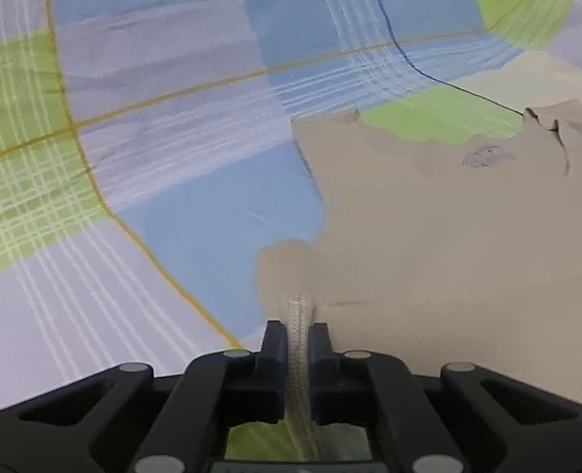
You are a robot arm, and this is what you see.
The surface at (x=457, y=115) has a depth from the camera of 398 mm.
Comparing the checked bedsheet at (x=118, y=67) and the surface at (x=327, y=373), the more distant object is the checked bedsheet at (x=118, y=67).
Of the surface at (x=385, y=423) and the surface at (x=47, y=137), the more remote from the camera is the surface at (x=47, y=137).
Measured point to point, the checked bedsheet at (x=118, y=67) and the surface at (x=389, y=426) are 312 mm apart.
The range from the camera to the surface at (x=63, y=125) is 290 mm.
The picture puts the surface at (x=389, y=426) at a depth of 73 mm.
